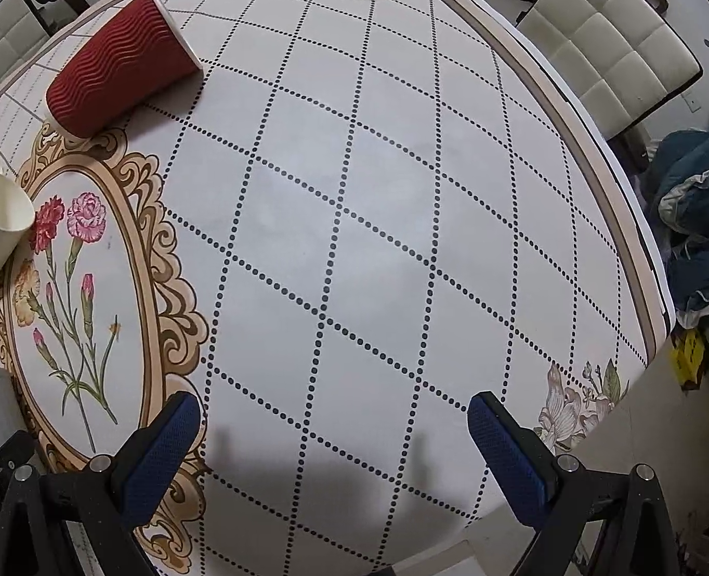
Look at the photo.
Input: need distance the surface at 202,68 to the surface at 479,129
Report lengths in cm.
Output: Roughly 20.6 cm
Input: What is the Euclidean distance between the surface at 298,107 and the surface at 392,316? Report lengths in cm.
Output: Roughly 14.1 cm
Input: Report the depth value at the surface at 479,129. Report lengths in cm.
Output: Roughly 19.0 cm
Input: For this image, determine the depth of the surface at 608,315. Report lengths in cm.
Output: Roughly 18.3 cm
